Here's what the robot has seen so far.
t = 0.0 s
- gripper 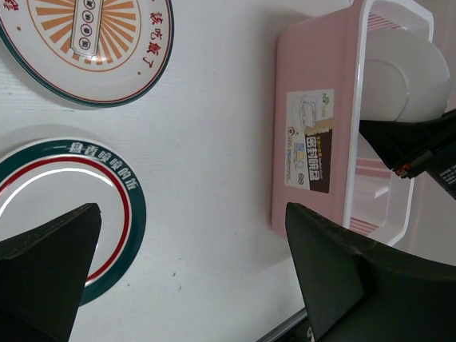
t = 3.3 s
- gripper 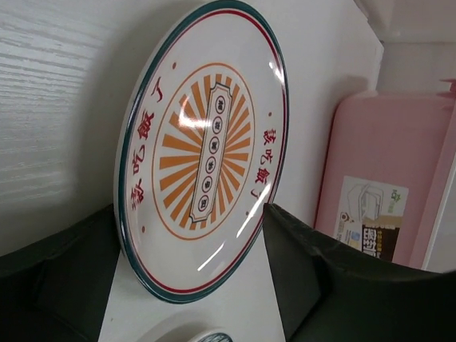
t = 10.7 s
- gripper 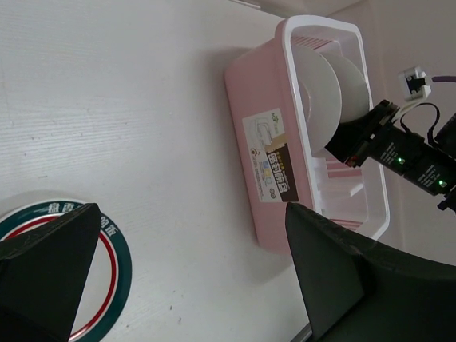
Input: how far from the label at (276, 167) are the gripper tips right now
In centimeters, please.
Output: 38.0 centimeters.
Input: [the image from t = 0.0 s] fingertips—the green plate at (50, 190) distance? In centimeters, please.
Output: 20.6 centimeters.
